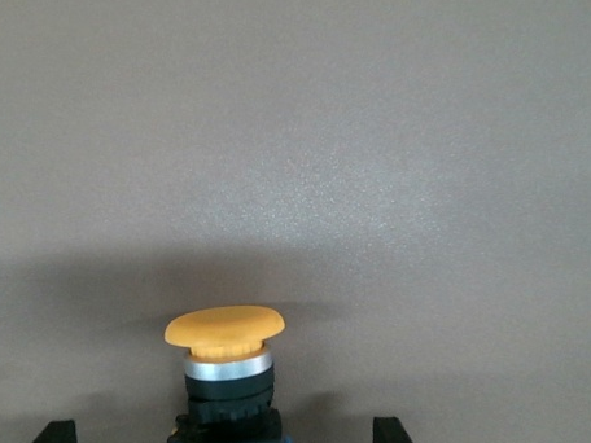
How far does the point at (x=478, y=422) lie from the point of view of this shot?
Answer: 18.9 centimeters.
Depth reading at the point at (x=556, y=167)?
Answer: Estimated at 19.6 centimeters.
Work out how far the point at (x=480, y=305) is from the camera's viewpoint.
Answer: Roughly 19.1 centimeters.
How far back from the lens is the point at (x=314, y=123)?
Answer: Its depth is about 18.8 centimeters.
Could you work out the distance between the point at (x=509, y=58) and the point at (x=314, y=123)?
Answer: About 7.8 centimeters, straight-line.
